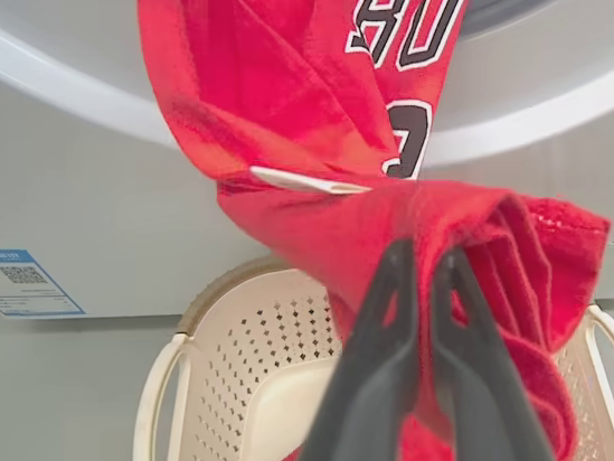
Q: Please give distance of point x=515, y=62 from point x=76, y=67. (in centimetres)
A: 22.6
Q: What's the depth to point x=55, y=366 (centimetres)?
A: 51.0
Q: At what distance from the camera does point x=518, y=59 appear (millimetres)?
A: 274
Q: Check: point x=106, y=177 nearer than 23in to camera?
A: Yes.
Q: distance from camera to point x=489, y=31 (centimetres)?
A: 25.9
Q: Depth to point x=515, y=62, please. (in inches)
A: 10.8
